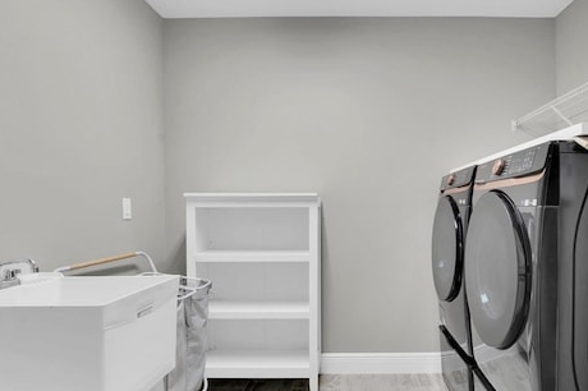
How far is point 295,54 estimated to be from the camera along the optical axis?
8.47ft

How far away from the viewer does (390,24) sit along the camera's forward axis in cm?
250

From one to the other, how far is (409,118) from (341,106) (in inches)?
17.8

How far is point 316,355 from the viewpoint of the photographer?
225 cm

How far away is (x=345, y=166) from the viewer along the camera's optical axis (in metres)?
2.55

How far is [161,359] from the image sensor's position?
138cm

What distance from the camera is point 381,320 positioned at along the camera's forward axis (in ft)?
8.26

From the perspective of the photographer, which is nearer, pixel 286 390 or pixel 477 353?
pixel 477 353

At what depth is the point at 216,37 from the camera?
105 inches

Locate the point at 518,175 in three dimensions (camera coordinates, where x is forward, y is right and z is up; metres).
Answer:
(1.21, 0.74, 0.07)

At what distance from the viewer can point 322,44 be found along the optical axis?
256 centimetres

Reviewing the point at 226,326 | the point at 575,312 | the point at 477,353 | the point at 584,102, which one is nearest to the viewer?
the point at 575,312

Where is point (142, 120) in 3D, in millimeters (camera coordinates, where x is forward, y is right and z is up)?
(2459, -886, 446)

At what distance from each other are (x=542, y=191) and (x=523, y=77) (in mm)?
1735

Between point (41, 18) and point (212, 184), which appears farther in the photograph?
point (212, 184)

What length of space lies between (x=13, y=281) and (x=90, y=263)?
14.7 inches

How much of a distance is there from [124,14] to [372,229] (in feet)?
6.23

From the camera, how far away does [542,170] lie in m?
1.07

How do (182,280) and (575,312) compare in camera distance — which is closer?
(575,312)

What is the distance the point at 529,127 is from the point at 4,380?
2772 mm

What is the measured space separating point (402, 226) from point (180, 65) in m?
1.80

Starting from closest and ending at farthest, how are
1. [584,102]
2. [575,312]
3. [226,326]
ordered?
[575,312] → [584,102] → [226,326]

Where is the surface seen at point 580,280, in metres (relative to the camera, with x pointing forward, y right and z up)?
(1.04, 0.83, -0.25)
